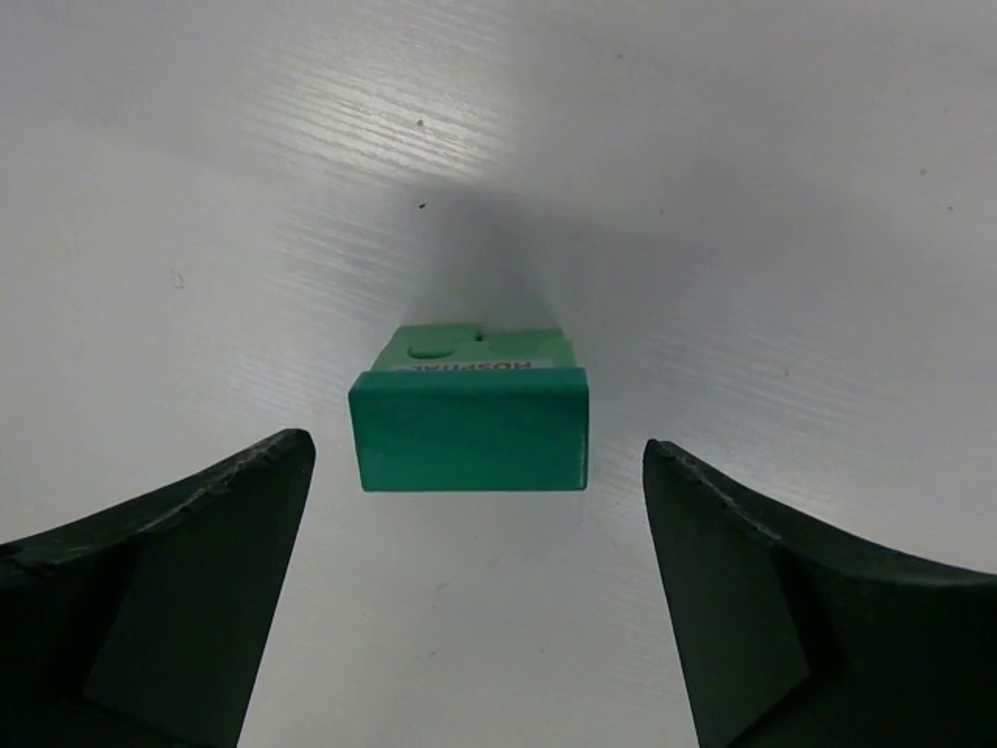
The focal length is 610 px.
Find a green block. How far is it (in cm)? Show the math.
Pixel: (461, 409)
Endpoints: (351, 407), (588, 407)
Apparent size = 588 − 351 = 237 px
Physical size ≈ 5.8 cm
Depth = focal length × physical size ÷ apparent size = 610 × 5.8 ÷ 237 = 14.9 cm
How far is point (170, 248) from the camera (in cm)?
21.6
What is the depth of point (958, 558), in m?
0.25
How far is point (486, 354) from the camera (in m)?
0.18
